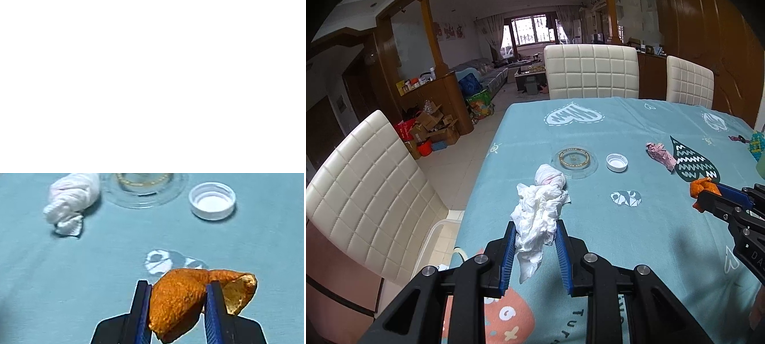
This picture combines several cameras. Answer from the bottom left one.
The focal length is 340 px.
Question: Could you tell me the width of the white bottle cap at <212, 200>?
Answer: 4.2 cm.

